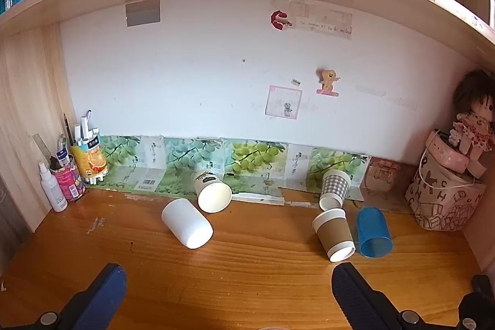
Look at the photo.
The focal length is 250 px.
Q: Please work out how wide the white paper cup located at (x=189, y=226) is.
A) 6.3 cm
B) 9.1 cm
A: A
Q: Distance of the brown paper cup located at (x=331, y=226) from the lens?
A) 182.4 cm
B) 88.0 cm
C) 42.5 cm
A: C
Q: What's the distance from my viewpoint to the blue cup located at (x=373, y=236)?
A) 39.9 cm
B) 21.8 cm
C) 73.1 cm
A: A
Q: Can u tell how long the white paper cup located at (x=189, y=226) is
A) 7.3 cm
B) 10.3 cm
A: B
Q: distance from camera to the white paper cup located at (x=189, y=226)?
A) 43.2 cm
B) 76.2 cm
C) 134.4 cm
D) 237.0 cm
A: A
